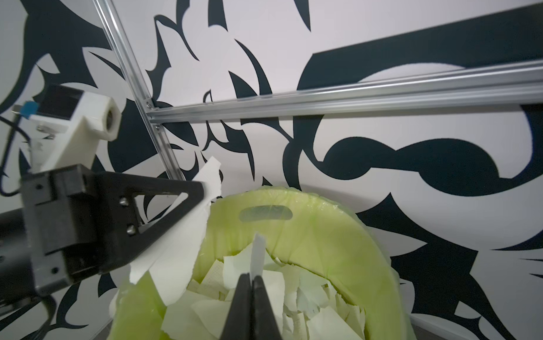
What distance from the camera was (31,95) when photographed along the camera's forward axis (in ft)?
1.19

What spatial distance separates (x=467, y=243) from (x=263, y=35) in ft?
1.39

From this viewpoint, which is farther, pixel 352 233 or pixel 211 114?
pixel 211 114

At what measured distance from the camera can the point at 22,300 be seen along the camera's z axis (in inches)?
4.14

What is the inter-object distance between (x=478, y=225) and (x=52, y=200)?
0.46 metres

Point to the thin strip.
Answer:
(257,253)

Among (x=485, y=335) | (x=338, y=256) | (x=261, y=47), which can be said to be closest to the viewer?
(x=338, y=256)

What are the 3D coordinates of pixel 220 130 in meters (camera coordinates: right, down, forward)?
(-0.122, -0.086, 0.455)

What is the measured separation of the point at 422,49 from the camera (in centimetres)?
23.7

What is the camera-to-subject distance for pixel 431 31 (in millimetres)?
227

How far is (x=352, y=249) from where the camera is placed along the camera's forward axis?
24.0 cm

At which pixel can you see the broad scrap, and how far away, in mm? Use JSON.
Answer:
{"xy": [180, 253], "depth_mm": 155}

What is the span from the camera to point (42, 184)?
10.2 centimetres

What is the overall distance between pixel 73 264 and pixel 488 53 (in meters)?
0.38

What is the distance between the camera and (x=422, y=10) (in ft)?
0.73

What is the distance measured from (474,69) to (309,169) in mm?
238

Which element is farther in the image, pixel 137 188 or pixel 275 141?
pixel 275 141

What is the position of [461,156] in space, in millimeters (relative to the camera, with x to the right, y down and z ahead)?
(240, -16, 270)

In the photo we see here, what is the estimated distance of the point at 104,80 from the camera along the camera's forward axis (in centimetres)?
45.8
